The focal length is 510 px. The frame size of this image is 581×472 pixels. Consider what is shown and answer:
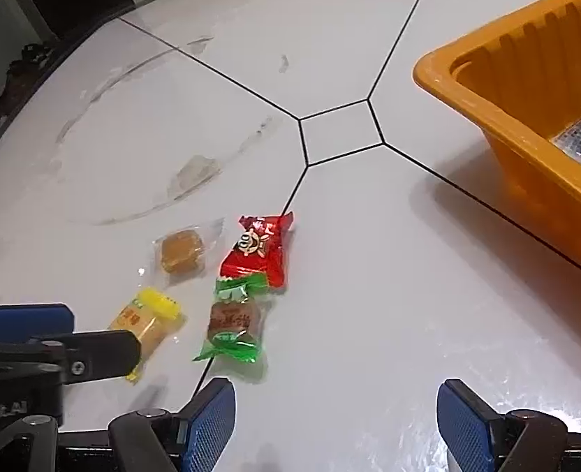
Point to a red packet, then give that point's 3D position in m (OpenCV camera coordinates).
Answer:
[259, 248], at (-0.015, 0.006, 0.245)

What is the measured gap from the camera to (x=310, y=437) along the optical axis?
197mm

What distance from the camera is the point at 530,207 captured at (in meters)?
0.23

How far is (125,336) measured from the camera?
8.16 inches

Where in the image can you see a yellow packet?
[147, 327]

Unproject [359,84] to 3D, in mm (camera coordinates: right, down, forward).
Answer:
(44, -99, 329)

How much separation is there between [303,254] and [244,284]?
0.120ft

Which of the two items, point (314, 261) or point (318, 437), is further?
point (314, 261)

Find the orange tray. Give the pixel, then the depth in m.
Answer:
(533, 152), 0.162 m

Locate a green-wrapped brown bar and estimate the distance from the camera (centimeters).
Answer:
[234, 325], 22.1 centimeters

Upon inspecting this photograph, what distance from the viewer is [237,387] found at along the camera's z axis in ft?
0.73

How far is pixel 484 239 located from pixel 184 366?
0.498 ft

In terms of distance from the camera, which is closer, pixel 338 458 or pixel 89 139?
pixel 338 458

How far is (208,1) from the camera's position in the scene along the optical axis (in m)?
0.51

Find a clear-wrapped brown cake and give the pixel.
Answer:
(182, 251)

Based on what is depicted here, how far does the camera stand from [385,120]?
30.0cm

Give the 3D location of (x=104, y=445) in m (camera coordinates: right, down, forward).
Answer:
(-0.034, 0.037, 0.085)

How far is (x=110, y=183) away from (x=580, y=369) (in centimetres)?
30.9

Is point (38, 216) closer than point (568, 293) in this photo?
No

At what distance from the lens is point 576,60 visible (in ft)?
0.76

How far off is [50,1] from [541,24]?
3238 millimetres

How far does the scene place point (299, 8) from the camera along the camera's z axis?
0.43 m
